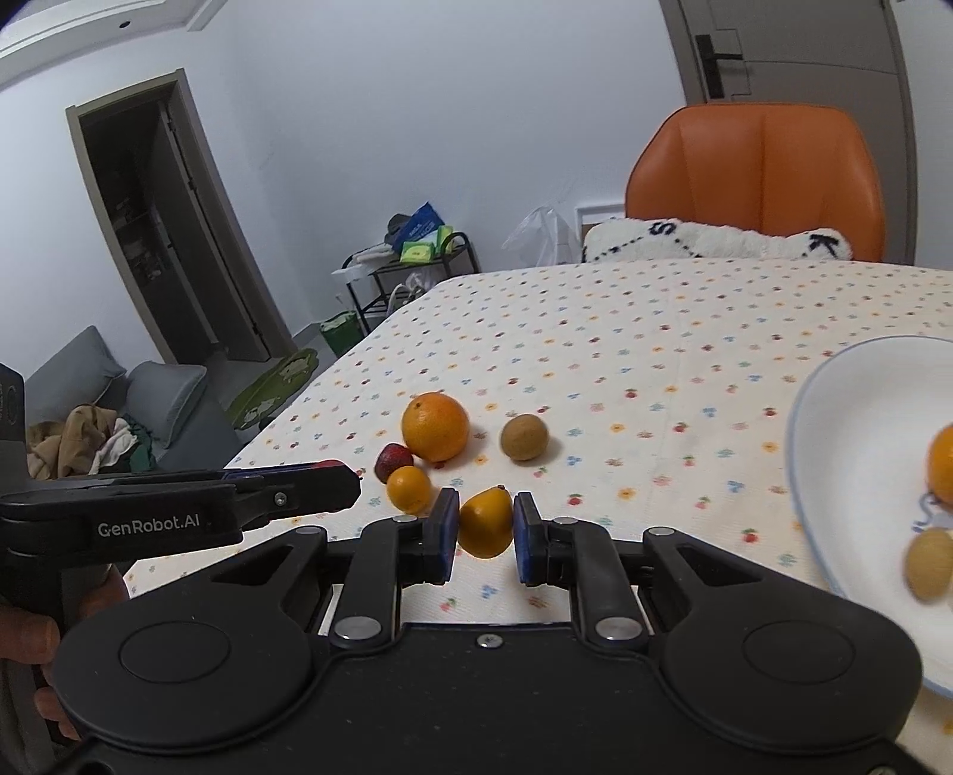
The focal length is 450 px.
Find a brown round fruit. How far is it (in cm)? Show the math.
Pixel: (524, 437)
Endpoints: (502, 449), (546, 427)
Size in the image = √((546 - 502)² + (449 - 427)²) = 49 px
Physical size ≈ 2.7 cm
Depth = focal length · physical size / size in the image = 450 · 2.7 / 49 = 24.8 cm
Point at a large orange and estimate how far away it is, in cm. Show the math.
Pixel: (435, 423)
Endpoints: (404, 412), (466, 443)
Size in the image = √((466 - 404)² + (443 - 412)²) = 69 px
Physical size ≈ 4.1 cm
Depth = focal length · physical size / size in the image = 450 · 4.1 / 69 = 26.7 cm
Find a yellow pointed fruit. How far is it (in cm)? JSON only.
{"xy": [484, 534], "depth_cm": 13.2}
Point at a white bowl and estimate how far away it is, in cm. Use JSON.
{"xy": [865, 421], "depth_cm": 16.6}
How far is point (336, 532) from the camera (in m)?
0.240
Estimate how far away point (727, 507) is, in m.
0.179
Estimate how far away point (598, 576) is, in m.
0.074
